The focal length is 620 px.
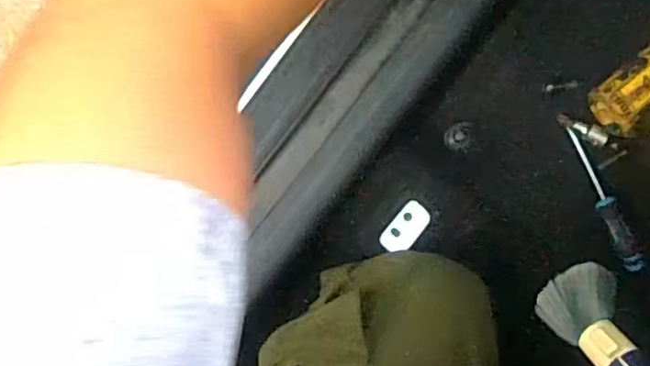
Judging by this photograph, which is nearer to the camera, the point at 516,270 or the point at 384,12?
the point at 384,12

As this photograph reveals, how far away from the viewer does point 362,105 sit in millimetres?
587

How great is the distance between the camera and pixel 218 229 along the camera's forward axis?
20.5 centimetres

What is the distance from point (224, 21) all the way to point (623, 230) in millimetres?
569

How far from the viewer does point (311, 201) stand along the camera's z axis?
0.591 m

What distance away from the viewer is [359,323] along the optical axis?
1.668 ft

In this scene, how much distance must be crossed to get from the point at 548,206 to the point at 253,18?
514 millimetres

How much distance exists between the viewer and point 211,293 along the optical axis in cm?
19.3

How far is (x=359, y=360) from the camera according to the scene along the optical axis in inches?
19.27

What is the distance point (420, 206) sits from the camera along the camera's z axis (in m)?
0.629

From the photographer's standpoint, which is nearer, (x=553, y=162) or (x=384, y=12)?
(x=384, y=12)

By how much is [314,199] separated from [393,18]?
18.4 centimetres

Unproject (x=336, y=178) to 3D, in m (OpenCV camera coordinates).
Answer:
(0.012, -0.004, 0.595)

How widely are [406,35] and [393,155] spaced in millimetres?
117

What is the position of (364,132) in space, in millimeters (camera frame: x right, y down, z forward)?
(39, -48, 591)

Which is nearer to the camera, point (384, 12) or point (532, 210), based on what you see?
point (384, 12)

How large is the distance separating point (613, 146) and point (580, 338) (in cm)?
31.6

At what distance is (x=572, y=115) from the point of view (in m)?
0.660

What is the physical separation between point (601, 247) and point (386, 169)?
26.4cm

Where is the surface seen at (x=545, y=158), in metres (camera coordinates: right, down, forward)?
(0.249, -0.029, 0.672)

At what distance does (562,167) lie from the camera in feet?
2.190
